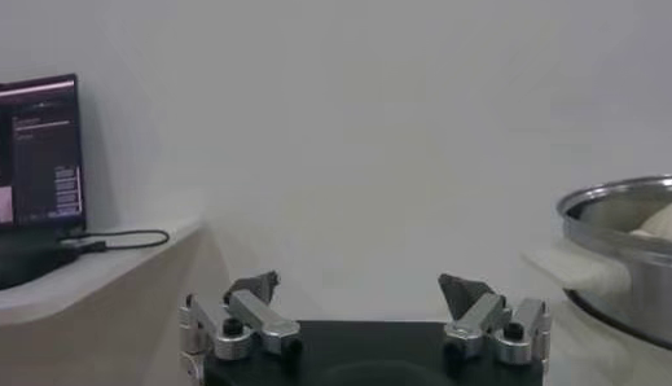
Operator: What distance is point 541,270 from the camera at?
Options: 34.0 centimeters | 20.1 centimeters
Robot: 34.0 centimeters
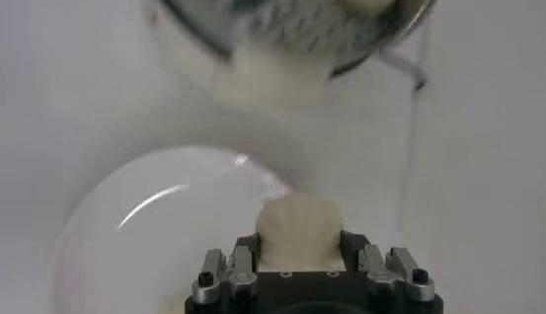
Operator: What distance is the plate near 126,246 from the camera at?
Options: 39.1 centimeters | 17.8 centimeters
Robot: 39.1 centimeters
